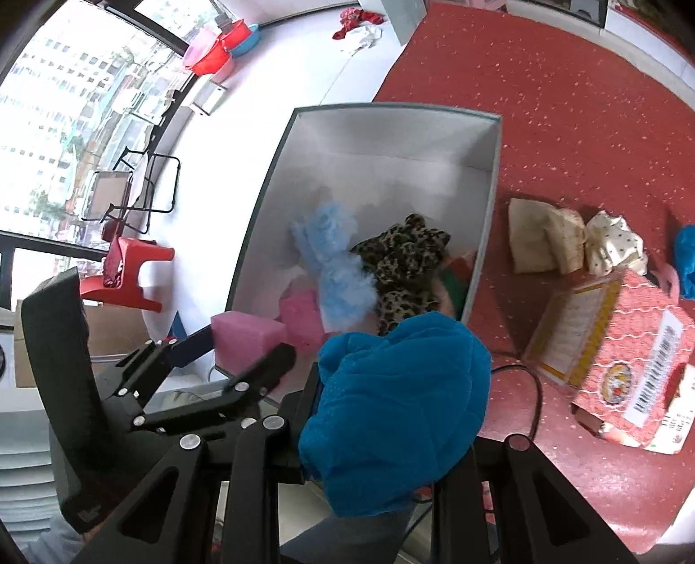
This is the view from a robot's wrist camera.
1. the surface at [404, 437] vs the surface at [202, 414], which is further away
The surface at [202, 414] lies farther out.
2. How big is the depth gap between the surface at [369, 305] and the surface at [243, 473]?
The gap is 18.8 centimetres.
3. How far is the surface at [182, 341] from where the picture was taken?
Maybe 16.6 centimetres.
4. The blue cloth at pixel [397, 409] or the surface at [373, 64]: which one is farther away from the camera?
That's the surface at [373, 64].
